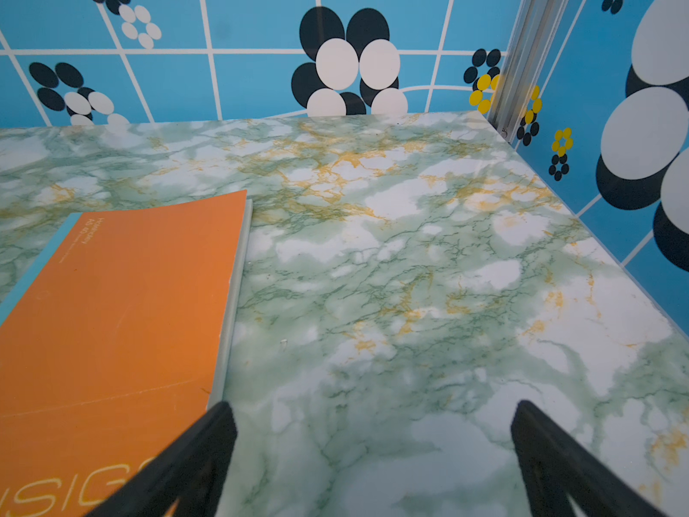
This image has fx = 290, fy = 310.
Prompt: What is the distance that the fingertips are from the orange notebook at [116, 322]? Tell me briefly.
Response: I estimate 7.2 inches.

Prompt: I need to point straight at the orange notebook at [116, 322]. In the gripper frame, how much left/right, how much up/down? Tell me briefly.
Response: It's 6.2 inches left and 1.2 inches down.

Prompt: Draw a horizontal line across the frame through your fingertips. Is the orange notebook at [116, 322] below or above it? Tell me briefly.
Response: In the frame, the orange notebook at [116, 322] is above the fingertips.

